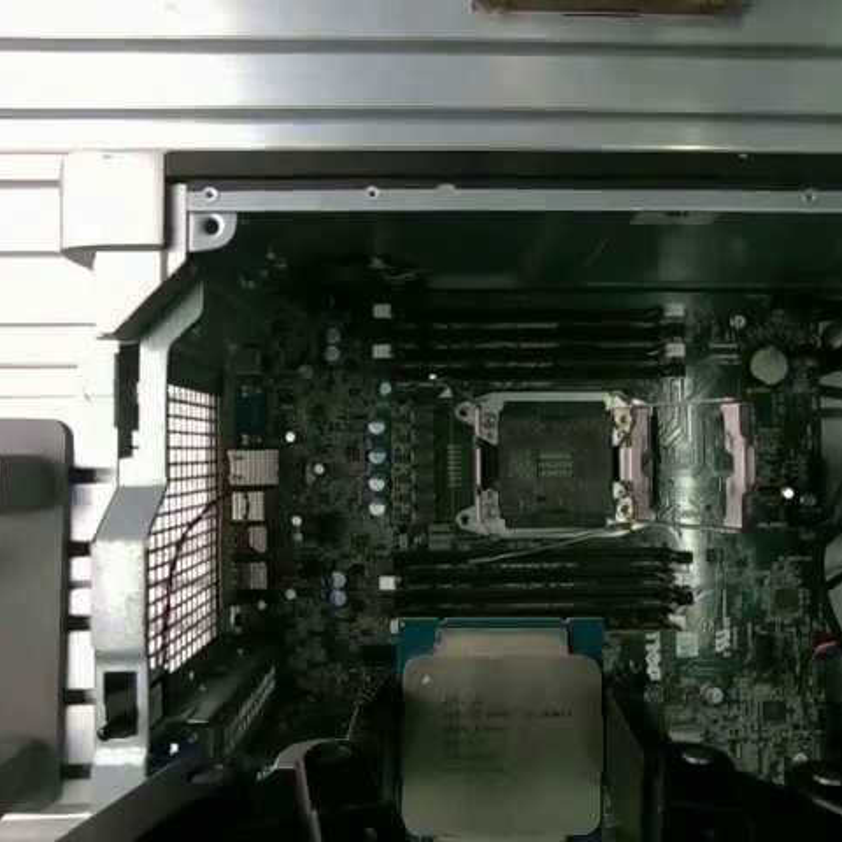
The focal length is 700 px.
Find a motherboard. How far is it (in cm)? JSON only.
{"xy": [448, 451], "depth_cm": 36.3}
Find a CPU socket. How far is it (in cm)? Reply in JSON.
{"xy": [560, 456], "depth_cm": 36.3}
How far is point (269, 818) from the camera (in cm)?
10.1
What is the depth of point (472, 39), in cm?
38.7
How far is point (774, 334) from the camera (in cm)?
37.0
